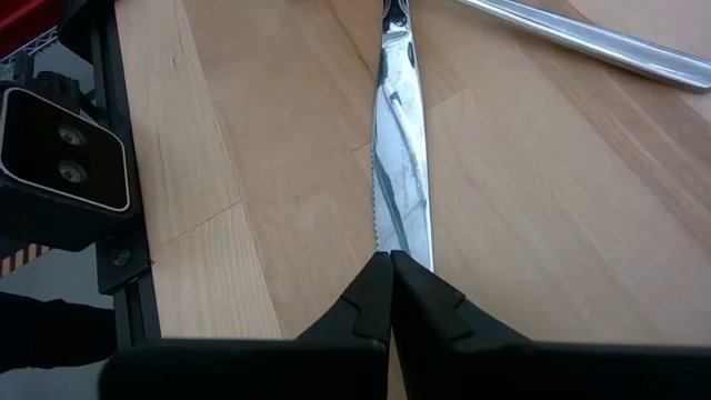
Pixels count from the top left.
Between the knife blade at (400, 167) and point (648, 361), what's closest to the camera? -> Point (648, 361) is nearer.
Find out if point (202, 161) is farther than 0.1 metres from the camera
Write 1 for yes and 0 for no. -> 1
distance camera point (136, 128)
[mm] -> 173 millimetres from the camera.
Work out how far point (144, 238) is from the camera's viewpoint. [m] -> Around 0.145 metres.
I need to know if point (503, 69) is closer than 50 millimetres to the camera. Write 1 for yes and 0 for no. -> 0
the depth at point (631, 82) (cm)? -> 11.0 centimetres or so.
